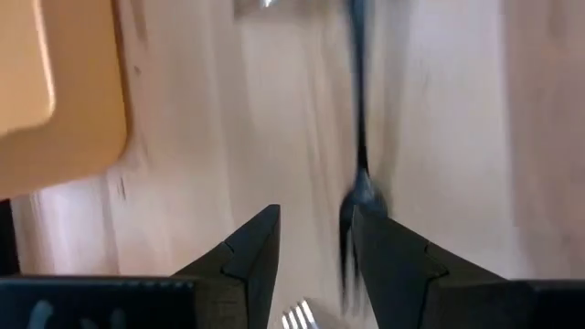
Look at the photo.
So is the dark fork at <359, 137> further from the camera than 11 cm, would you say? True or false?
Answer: true
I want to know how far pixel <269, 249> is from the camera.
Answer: ~7.8 cm
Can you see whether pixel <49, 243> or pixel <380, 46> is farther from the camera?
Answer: pixel <49, 243>
